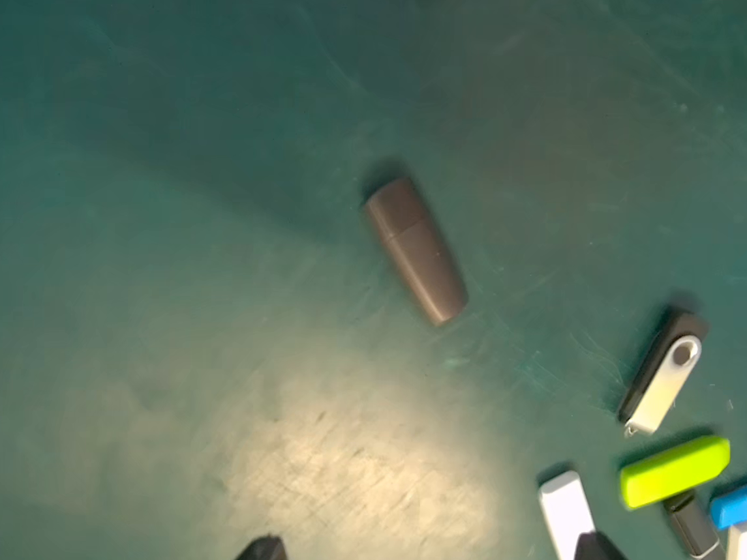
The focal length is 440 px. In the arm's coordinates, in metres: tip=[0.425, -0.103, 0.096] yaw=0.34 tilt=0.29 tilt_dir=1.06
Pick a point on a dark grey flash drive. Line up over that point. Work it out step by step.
Dark grey flash drive: at (395, 208)
Spot straight below the gripper: (390, 349)
Gap right in the image: about 0.003 m
Gap up in the image: about 0.053 m
Image right, in the arm's axes = (cos(yaw), sin(yaw)) = (cos(0.34), sin(0.34)) = (0.943, 0.333)
Image up, in the arm's axes = (-sin(yaw), cos(yaw)) = (-0.333, 0.943)
Move = gap right * image right + gap up * image up = 0.003 * (0.943, 0.333) + 0.053 * (-0.333, 0.943) = (-0.015, 0.051) m
Target = tip + move = (0.425, -0.103) + (-0.015, 0.051) = (0.410, -0.052) m
Length of the move = sqrt((-0.015)^2 + 0.051^2) = 0.053 m
Lined up to begin with (within 0.02 m)? 0.053 >= 0.02, so no
